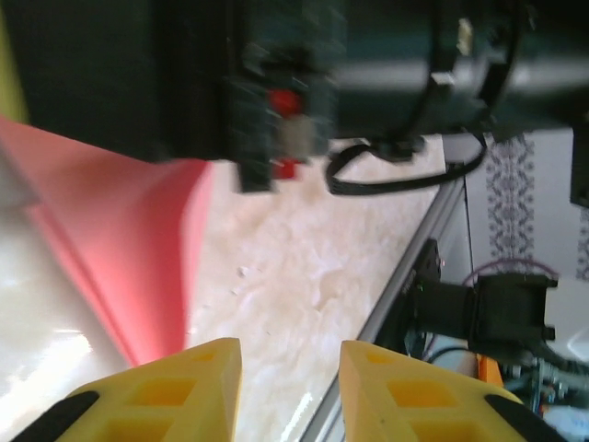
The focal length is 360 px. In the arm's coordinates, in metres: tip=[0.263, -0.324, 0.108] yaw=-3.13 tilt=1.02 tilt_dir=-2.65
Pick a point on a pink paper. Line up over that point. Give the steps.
Pink paper: at (120, 239)
Going straight down, the gripper lands at: (107, 301)
Error right in the picture ≈ 0.007 m
Error up in the picture ≈ 0.025 m
Picture right, in the arm's axes = (cos(yaw), sin(yaw)) = (cos(-3.13), sin(-3.13)) = (-1.000, -0.012)
Picture up, in the arm's axes = (-sin(yaw), cos(yaw)) = (0.012, -1.000)
Move = error right × picture right + error up × picture up = 0.007 × (-1.000, -0.012) + 0.025 × (0.012, -1.000) = (-0.007, -0.025) m
Target = tip + move = (0.263, -0.324) + (-0.007, -0.025) = (0.256, -0.349) m
Length of the move = √((-0.007)² + (-0.025)²) = 0.026 m
Lined up to begin with (within 0.02 m)? 0.026 ≥ 0.02, so no
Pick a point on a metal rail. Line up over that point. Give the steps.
Metal rail: at (380, 311)
Going straight down, the gripper lands at: (107, 301)
Error right in the picture ≈ 0.273 m
Error up in the picture ≈ -0.067 m
Picture right, in the arm's axes = (cos(yaw), sin(yaw)) = (cos(-3.13), sin(-3.13)) = (-1.000, -0.012)
Picture up, in the arm's axes = (-sin(yaw), cos(yaw)) = (0.012, -1.000)
Move = error right × picture right + error up × picture up = 0.273 × (-1.000, -0.012) + (-0.067) × (0.012, -1.000) = (-0.274, 0.064) m
Target = tip + move = (0.263, -0.324) + (-0.274, 0.064) = (-0.011, -0.260) m
Length of the move = √((-0.274)² + 0.064²) = 0.281 m
Lined up to begin with (within 0.02 m)? 0.281 ≥ 0.02, so no
